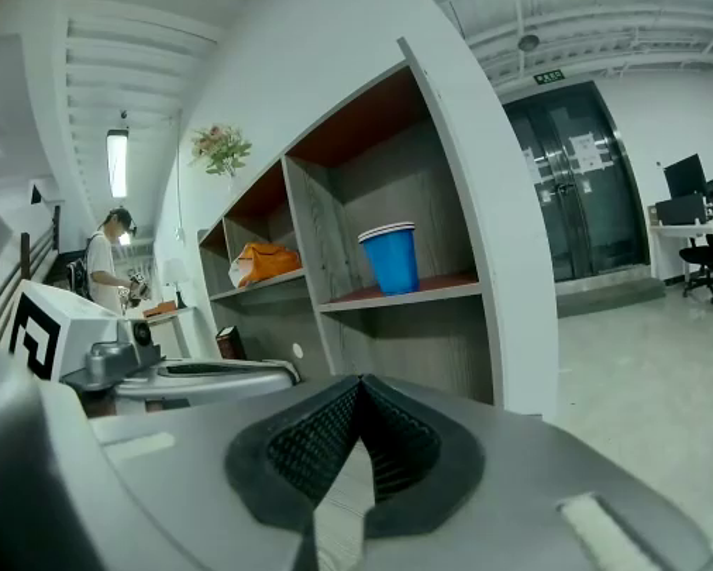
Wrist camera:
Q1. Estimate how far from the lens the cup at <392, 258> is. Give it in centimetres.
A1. Its depth is about 24.7 centimetres.

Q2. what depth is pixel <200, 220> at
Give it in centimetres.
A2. Approximately 103.5 centimetres.

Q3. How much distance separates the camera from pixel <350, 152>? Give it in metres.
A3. The camera is 0.374 metres from pixel <350, 152>.

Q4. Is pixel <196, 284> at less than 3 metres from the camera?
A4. yes

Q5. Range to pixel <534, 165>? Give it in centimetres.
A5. 179.6 centimetres from the camera.

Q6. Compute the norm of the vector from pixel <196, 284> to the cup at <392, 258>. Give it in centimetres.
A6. My estimate is 152.9 centimetres.

